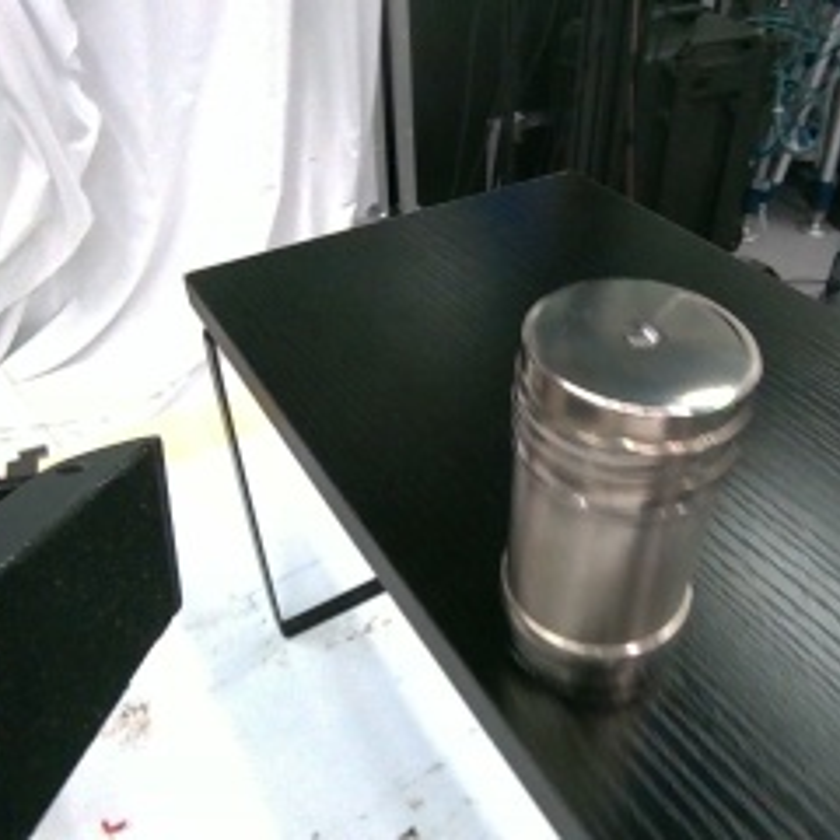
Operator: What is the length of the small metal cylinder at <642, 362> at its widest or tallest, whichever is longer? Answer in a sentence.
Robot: The true length of the small metal cylinder at <642, 362>, not its pixel size, is 8.5 cm.
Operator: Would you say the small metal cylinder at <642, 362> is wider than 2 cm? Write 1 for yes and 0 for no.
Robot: 1
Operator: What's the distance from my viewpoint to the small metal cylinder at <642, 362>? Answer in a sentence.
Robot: In camera coordinates, the small metal cylinder at <642, 362> has a depth of 12.4 cm.
